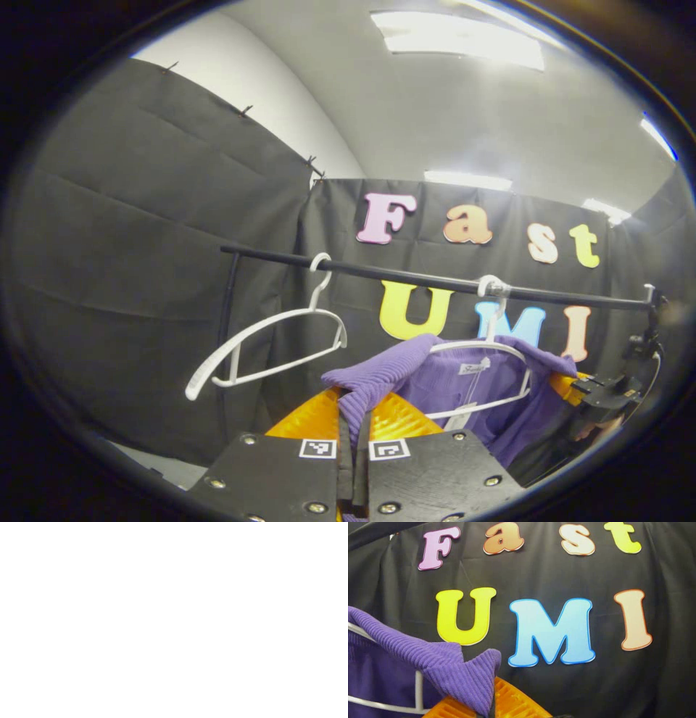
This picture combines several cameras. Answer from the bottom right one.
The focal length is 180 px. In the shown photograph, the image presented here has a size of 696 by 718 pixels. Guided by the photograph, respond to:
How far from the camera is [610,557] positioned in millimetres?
746

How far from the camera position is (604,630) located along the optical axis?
2.241 feet

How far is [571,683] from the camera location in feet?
2.120

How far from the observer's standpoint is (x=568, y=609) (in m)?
0.701

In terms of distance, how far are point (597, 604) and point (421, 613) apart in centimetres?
81.1

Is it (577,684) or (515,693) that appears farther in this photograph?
(577,684)

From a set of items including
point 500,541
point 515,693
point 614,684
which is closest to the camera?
point 515,693

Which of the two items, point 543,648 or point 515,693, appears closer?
point 515,693

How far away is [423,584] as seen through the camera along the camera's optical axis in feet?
2.588

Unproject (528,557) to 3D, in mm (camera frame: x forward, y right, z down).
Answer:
(785, 43, -333)

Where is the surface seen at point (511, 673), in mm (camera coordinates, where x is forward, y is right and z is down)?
(670, -35, 242)

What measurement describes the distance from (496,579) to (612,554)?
0.604m

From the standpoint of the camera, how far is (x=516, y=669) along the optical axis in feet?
2.207

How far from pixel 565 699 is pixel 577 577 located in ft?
1.902

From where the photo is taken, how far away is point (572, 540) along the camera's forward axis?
30.95 inches

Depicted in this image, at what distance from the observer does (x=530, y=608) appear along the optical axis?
710 mm

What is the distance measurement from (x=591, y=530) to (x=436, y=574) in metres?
0.899

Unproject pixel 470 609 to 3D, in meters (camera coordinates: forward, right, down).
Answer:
(0.745, -0.224, -0.052)

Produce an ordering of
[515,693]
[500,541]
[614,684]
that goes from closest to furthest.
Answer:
[515,693]
[614,684]
[500,541]

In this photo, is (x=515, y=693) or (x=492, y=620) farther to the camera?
(x=492, y=620)

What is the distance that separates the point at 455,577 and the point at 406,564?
0.357 metres

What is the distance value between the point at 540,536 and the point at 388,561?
921 millimetres

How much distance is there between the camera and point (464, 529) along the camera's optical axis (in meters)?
0.868
